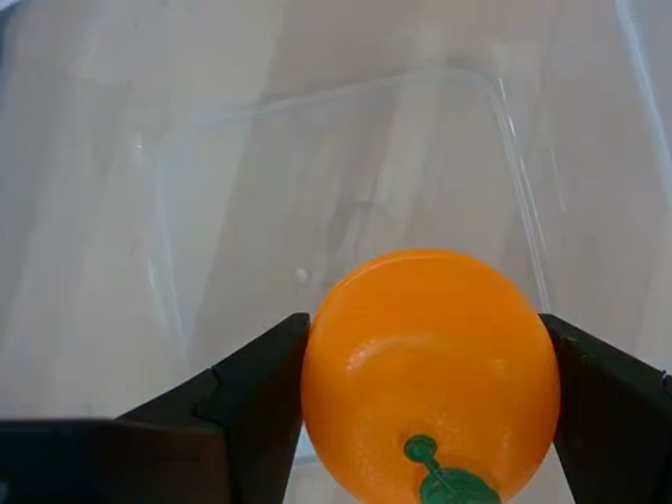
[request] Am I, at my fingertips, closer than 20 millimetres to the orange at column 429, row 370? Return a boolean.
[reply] false
